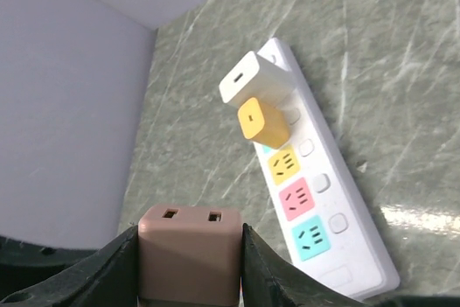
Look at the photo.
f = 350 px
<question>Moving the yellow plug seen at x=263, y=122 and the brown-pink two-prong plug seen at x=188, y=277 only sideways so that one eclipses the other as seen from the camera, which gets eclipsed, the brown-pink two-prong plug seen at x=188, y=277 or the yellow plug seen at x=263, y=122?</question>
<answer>the yellow plug</answer>
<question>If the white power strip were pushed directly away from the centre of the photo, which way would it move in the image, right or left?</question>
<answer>right</answer>
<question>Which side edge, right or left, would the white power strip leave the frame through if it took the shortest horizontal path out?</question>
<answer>right</answer>
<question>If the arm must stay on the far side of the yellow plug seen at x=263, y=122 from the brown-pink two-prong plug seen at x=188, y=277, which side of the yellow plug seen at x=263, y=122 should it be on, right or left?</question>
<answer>right</answer>
